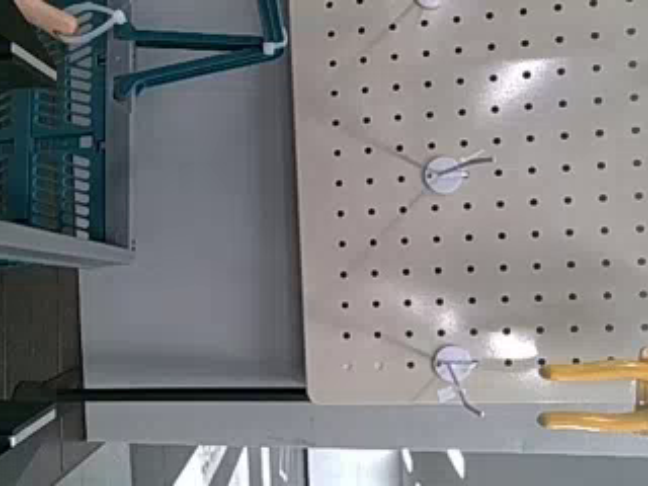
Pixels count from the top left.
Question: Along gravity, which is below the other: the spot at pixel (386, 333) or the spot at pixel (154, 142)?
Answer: the spot at pixel (154, 142)

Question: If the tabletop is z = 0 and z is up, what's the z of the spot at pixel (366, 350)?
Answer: roughly 3.6 centimetres

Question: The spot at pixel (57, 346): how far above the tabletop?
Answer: roughly 4.1 centimetres

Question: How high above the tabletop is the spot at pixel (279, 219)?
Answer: roughly 0.0 centimetres

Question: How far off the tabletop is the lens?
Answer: roughly 45.8 centimetres

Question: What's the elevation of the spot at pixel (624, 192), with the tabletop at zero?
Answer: roughly 2.6 centimetres

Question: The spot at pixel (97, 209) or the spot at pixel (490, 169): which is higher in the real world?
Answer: the spot at pixel (97, 209)

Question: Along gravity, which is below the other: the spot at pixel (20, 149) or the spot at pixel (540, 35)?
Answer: the spot at pixel (540, 35)

